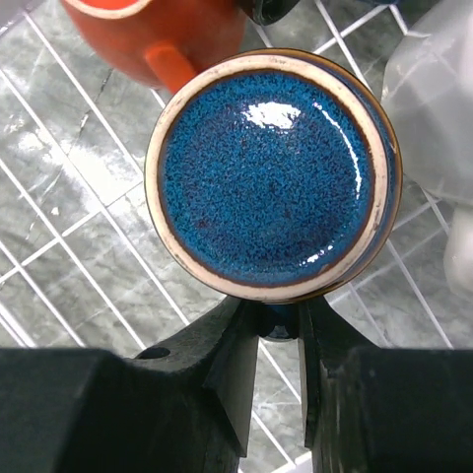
- the small blue cup width, estimated (cm): 6.0
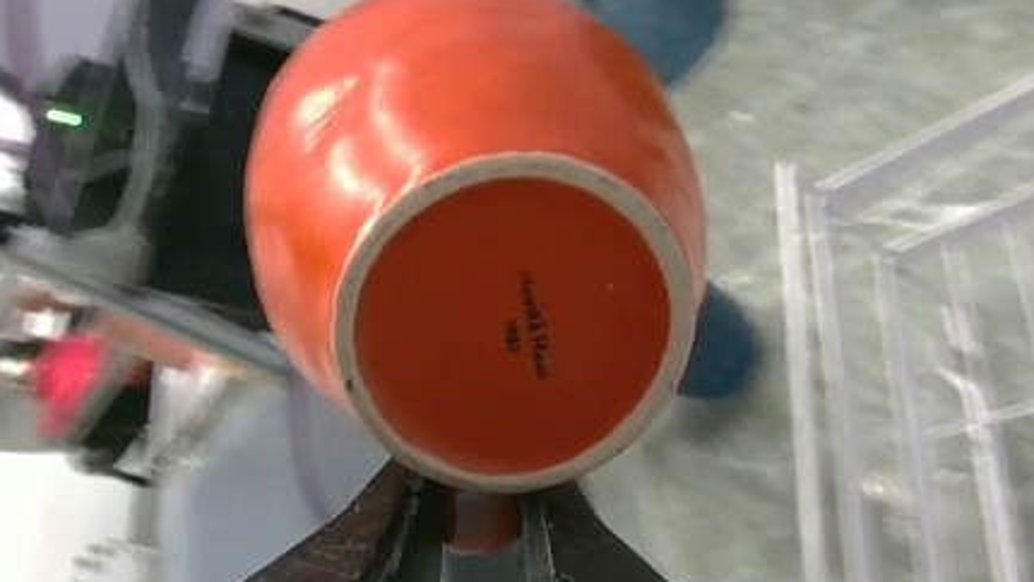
- the orange cup width, estimated (cm): 6.4
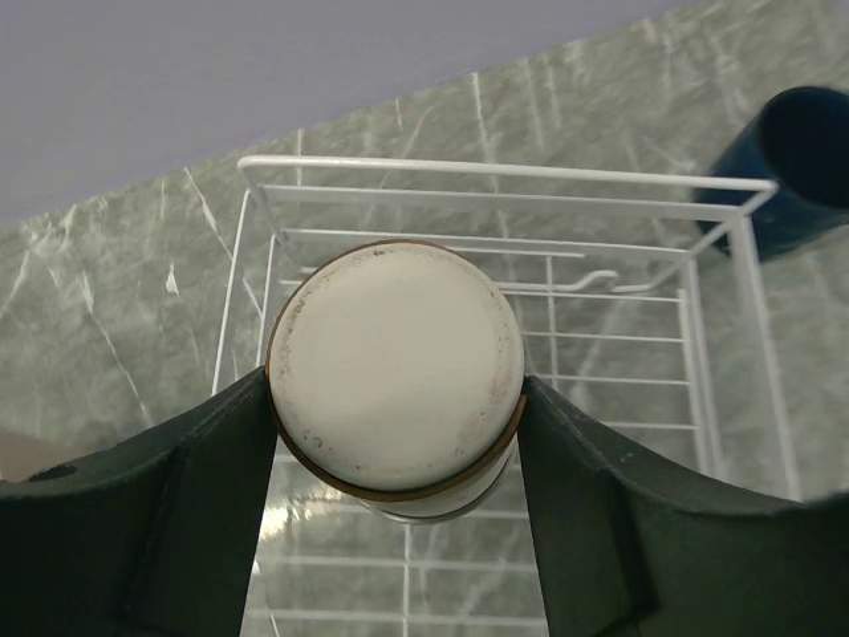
- the cream cup width, estimated (cm): 6.8
